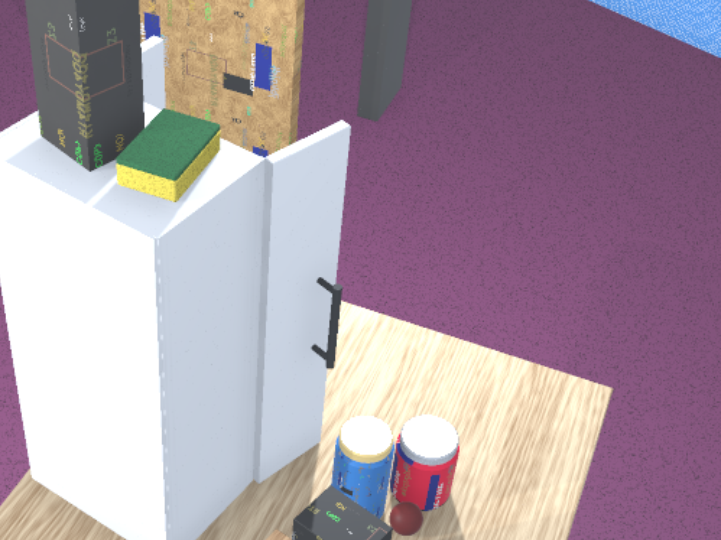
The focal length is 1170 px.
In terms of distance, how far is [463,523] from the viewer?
1.50 meters

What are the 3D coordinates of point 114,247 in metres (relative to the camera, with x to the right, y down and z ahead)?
(-0.234, -0.021, 1.116)

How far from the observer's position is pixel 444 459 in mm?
1443

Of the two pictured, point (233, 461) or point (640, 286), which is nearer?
point (233, 461)

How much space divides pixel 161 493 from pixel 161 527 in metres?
0.07

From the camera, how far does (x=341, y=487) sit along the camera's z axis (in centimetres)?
143.3

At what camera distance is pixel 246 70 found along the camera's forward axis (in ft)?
9.28

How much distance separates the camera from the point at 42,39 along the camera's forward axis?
1091mm

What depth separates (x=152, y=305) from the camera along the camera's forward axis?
1132 mm

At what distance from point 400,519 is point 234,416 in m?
0.25

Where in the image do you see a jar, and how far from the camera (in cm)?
(364,462), 139.2 cm

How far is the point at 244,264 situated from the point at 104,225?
0.18 meters

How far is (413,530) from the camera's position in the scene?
1.45 meters

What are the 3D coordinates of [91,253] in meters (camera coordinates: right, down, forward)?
(-0.262, -0.016, 1.143)

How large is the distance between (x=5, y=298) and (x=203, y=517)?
368 mm

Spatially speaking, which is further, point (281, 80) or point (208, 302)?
point (281, 80)

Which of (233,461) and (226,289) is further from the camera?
(233,461)

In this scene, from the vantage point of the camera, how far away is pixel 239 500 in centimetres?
149.4
